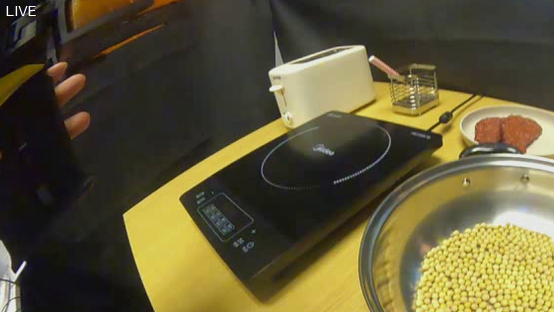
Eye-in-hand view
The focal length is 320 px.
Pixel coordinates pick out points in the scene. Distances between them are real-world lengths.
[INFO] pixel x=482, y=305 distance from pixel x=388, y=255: 10 centimeters
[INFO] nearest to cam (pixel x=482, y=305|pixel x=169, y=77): Pixel x=482, y=305
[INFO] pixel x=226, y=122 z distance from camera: 129 centimeters
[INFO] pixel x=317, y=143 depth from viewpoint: 50 centimeters
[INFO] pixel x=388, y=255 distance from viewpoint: 26 centimeters
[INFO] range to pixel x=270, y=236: 34 centimeters
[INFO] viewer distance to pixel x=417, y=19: 67 centimeters
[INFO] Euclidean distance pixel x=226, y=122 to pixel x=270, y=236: 101 centimeters
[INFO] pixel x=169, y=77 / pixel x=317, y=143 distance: 95 centimeters
